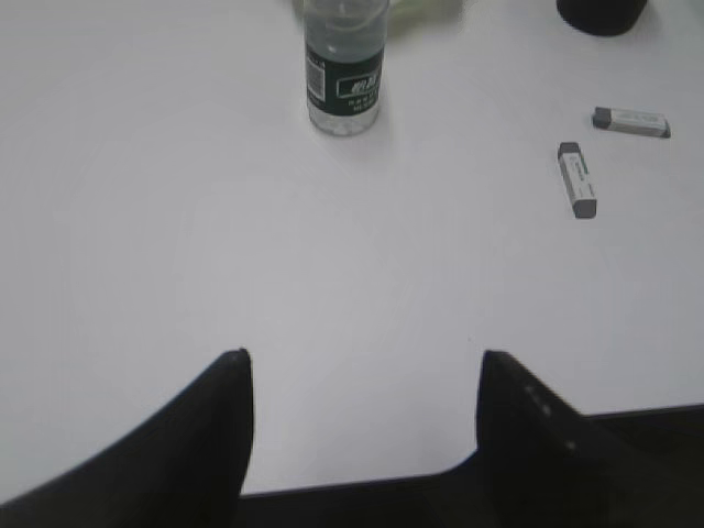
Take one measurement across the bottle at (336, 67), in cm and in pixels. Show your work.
True size ≈ 5.5 cm
Edge pixels: (306, 67), (381, 67)
Apparent size = 381 − 306 = 75 px
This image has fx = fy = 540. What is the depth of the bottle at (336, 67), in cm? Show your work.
Depth = focal length × true size / apparent size = 540 × 5.5 / 75 = 39.6 cm
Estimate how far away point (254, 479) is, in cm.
31.4
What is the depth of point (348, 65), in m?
0.381
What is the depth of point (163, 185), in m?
0.415
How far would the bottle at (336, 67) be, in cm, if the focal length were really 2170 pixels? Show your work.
Depth = focal length × true size / apparent size = 2170 × 5.5 / 75 = 159.1 cm
